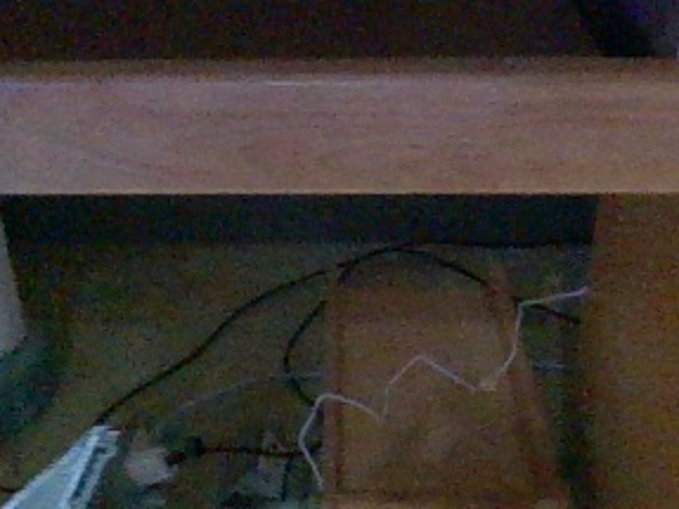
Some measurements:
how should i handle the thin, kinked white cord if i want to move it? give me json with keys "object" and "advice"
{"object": "thin white cord", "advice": "lift it gently, free any snags first and don't yank it or bend it sharply"}
What's the z-distance of the spot at 438,420 from the camera, in millimeters?
1006 mm
How much farther off is the surface at 443,505 than the surface at 100,102, in millimeters?
594 mm
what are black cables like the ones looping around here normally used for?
they're normally used to carry power or signals to electrical devices.
depth check: the surface at 495,415 beyond the surface at 259,119? Answer yes or no.
yes
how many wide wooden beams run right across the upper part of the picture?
just one
camera to the surface at 346,417 distance pls
Use millimeters.
1013 mm
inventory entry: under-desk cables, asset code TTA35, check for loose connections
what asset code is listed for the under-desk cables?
the asset code listed is TTA35.
